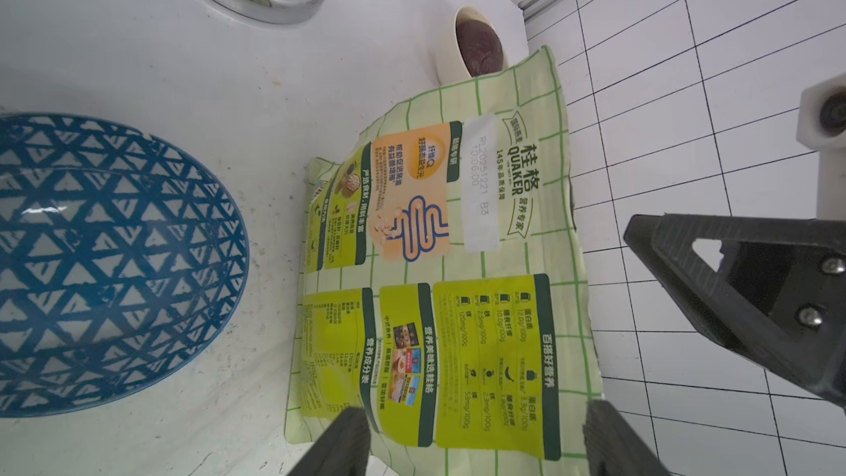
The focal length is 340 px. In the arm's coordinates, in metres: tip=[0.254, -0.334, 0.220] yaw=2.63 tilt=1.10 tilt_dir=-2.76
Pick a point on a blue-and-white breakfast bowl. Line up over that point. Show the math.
Blue-and-white breakfast bowl: at (84, 263)
Where the gripper would land: (216, 373)
Gap right in the image ≈ -0.071 m
Gap up in the image ≈ 0.055 m
Image right, in the arm's axes = (cos(yaw), sin(yaw)) = (cos(2.63), sin(2.63)) = (-0.872, 0.490)
Image up, in the arm's axes = (-sin(yaw), cos(yaw)) = (-0.490, -0.872)
Move = gap right × image right + gap up × image up = -0.071 × (-0.872, 0.490) + 0.055 × (-0.490, -0.872) = (0.035, -0.083) m
Target = tip + move = (0.254, -0.334) + (0.035, -0.083) = (0.289, -0.417) m
Length of the move = √(0.035² + (-0.083)²) = 0.090 m
Lined up before the move (within 0.02 m)? 0.090 ≥ 0.02, so no
